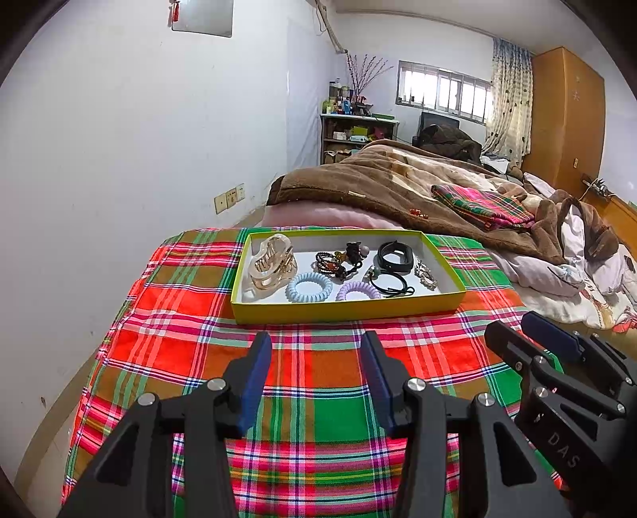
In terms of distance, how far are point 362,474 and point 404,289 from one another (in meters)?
0.22

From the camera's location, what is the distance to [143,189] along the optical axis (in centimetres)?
71.4

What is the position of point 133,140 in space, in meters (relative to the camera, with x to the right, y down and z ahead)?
(-0.639, -0.473, 0.590)

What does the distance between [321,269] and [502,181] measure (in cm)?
163.0

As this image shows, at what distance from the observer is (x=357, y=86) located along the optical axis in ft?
6.50

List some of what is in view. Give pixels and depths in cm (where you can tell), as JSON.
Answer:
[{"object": "brown blanket", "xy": [398, 187], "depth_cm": 67.1}, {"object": "bead bracelet", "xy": [331, 261]}, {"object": "silver brooch", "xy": [426, 275], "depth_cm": 32.8}, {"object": "folded plaid cloth", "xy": [482, 207], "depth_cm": 60.1}, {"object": "black band", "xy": [395, 255]}, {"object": "blue coil tie", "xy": [309, 287]}]

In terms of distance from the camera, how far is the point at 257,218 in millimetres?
1525

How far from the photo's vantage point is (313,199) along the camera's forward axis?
0.55 m

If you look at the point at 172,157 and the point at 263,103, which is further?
the point at 263,103

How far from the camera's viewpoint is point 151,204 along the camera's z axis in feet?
2.54

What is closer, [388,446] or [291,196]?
[388,446]

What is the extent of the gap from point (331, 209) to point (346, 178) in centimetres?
13.4

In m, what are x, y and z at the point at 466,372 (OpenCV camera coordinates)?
(0.159, 0.102, 0.206)

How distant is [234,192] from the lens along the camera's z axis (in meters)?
1.25

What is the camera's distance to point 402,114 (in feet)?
6.73

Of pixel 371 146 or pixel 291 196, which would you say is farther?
pixel 371 146

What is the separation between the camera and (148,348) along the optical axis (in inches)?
8.45

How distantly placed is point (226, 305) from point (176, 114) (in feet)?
3.04
